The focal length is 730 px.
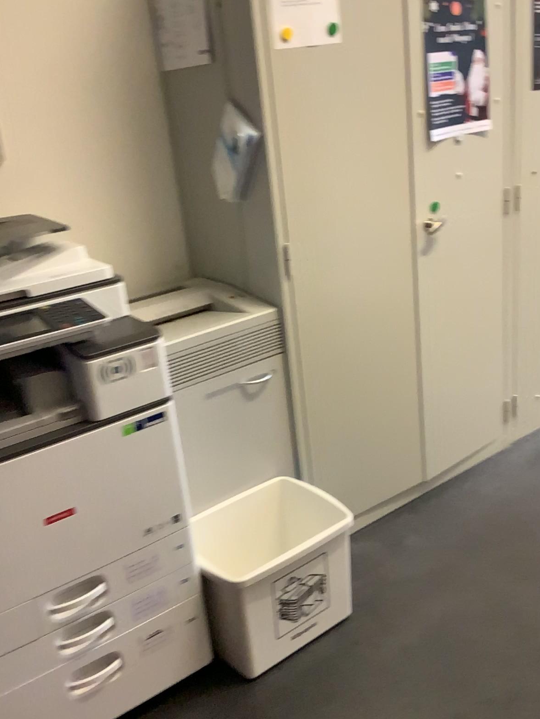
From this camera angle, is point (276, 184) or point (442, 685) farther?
point (276, 184)

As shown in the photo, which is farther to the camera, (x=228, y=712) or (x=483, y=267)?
(x=483, y=267)

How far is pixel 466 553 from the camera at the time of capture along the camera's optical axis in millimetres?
2241

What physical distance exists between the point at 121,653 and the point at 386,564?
0.87 meters

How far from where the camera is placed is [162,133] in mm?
2211

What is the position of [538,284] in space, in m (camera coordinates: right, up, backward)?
(1.03, 0.29, -2.78)

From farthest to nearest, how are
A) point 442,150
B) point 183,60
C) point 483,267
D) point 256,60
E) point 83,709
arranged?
point 483,267 > point 442,150 > point 183,60 > point 256,60 > point 83,709

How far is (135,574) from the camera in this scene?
5.60 ft

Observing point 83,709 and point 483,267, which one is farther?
point 483,267

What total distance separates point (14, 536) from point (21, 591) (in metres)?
0.13

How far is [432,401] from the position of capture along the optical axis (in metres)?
2.50

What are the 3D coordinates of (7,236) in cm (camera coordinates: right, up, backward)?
(-67, 31, -187)

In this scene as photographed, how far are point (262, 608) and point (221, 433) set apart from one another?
47 cm

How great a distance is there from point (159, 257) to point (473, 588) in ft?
4.47

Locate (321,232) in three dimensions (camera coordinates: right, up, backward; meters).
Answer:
(0.15, 0.36, -2.05)

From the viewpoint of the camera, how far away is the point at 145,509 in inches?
66.1

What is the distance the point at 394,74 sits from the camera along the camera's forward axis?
6.74 feet

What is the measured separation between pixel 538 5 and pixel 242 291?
142 centimetres

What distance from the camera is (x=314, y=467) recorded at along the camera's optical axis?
2.27m

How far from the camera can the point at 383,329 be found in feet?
7.49

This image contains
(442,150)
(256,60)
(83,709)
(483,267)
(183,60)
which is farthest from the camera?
(483,267)

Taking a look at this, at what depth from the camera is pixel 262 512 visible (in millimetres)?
2138

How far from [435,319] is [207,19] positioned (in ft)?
3.80
